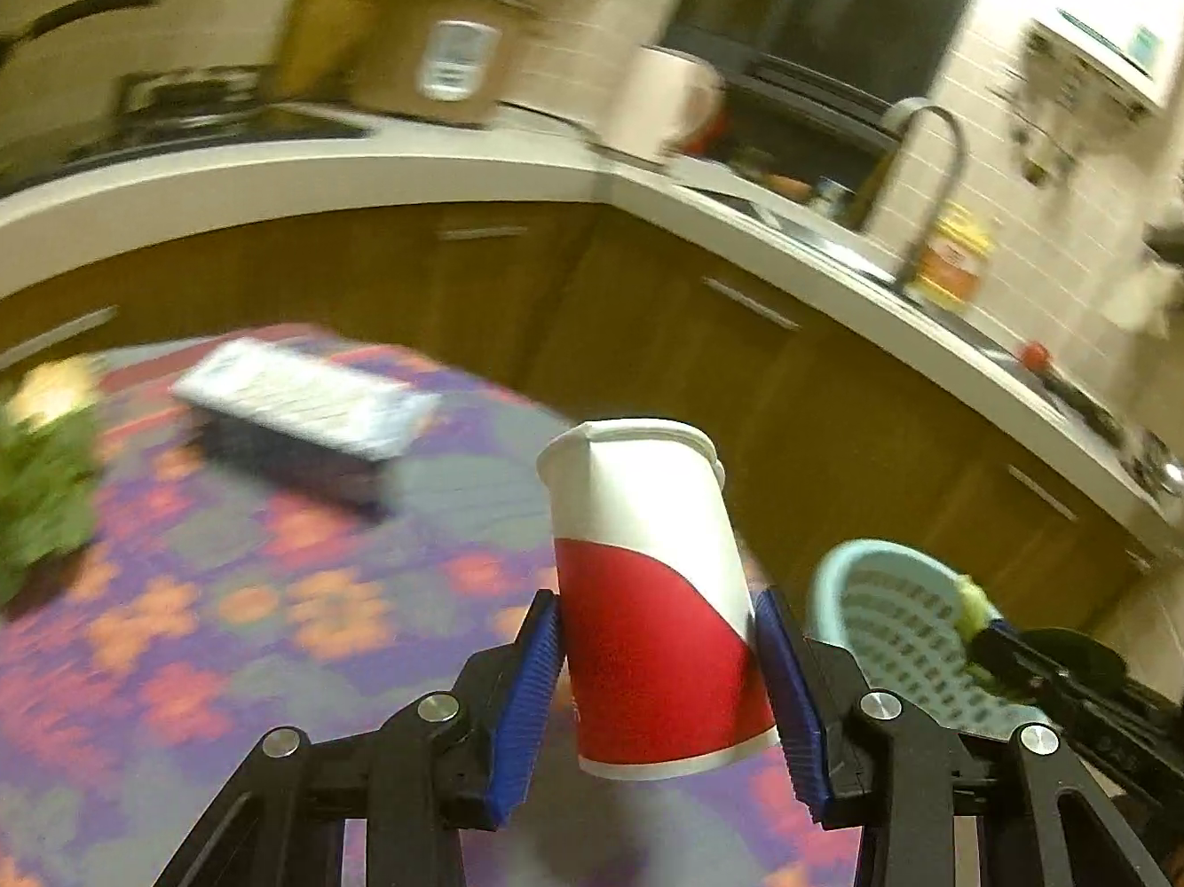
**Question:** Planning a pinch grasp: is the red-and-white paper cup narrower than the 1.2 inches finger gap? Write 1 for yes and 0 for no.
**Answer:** 0

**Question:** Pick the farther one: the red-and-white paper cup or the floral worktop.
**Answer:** floral worktop

